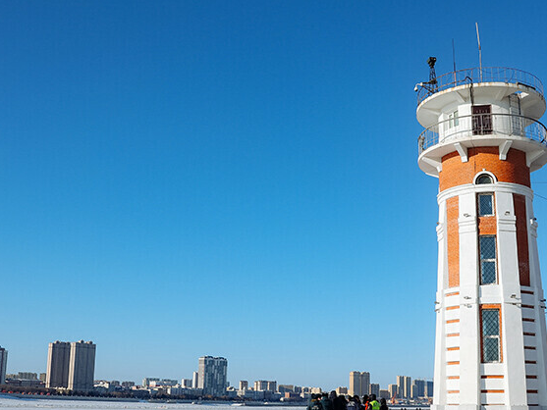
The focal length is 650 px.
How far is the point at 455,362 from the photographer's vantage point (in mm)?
25408

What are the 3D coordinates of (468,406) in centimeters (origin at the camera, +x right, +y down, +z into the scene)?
(749, 772, 2441)

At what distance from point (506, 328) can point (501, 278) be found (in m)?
1.97

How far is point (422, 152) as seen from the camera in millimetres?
28596

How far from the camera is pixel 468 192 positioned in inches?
1042

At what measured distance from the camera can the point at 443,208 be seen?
90.5 ft

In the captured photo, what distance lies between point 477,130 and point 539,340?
876cm

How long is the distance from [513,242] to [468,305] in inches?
121

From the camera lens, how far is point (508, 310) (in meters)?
24.9

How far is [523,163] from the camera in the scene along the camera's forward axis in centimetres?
2727

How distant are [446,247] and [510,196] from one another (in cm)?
327

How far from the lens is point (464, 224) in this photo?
2623 centimetres

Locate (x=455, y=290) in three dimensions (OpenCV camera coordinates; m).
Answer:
(7.35, 3.47, 26.02)

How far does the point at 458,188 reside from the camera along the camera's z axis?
26.9 metres

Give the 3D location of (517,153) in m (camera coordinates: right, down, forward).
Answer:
(10.15, -2.14, 27.00)

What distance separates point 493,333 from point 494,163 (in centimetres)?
686

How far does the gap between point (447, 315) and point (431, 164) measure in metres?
6.95

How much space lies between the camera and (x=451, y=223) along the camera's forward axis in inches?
1057
